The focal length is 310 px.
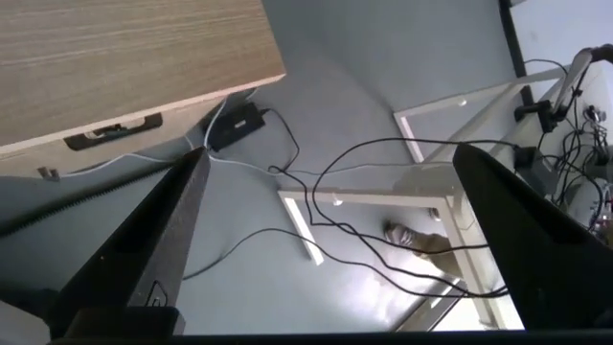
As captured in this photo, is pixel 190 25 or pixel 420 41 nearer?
pixel 190 25

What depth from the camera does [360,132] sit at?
1.464 m

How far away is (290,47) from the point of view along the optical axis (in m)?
1.287

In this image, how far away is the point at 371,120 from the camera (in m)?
1.500

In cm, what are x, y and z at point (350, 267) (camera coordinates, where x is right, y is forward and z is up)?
(20.4, 138.7, -43.1)

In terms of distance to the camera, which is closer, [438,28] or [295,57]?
[295,57]

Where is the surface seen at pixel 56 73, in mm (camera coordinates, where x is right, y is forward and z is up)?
(-213, 265, 84)

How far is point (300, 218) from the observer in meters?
1.227

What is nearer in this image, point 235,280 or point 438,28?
point 235,280

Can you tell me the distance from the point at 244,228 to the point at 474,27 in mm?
1945

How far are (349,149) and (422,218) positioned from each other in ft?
1.914

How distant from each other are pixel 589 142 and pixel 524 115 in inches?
10.64

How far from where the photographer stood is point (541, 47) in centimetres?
226.0

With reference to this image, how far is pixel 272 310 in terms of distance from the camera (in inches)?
47.16

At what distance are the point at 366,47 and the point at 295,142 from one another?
62.9cm

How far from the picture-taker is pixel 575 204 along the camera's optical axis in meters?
0.749

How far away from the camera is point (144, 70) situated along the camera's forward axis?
12.22 inches

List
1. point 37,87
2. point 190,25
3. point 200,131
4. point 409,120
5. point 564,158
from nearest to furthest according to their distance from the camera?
1. point 37,87
2. point 190,25
3. point 564,158
4. point 200,131
5. point 409,120

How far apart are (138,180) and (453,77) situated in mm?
1768

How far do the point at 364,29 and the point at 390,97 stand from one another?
0.352m

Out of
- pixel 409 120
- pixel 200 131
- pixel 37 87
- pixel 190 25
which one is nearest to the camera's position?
pixel 37 87

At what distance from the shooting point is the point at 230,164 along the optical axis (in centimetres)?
113.9

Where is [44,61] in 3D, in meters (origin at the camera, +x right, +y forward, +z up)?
(-0.220, 0.261, 0.093)
